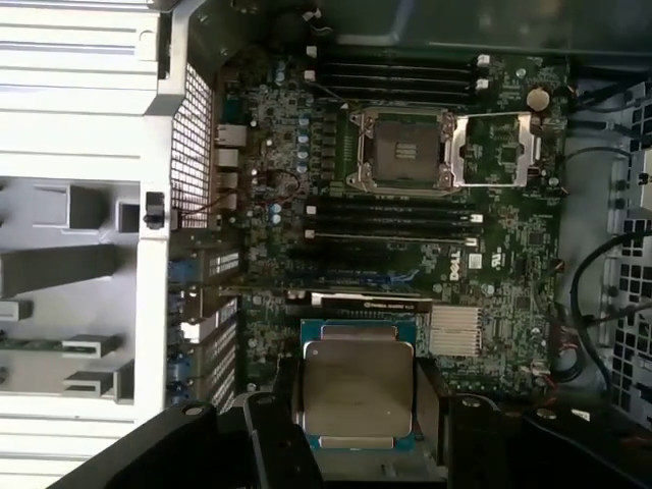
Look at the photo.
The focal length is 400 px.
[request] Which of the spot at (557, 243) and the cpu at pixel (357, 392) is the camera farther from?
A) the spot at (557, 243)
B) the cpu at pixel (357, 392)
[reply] A
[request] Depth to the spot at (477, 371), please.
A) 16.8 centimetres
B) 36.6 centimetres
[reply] B
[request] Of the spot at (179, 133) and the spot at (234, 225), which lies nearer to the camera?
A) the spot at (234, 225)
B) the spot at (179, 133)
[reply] B
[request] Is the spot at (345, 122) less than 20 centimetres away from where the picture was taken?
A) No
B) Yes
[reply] A
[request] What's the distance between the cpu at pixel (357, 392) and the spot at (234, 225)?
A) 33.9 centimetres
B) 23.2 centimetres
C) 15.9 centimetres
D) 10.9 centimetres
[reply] B
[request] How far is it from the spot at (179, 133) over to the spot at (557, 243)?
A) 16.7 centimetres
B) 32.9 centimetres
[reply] B
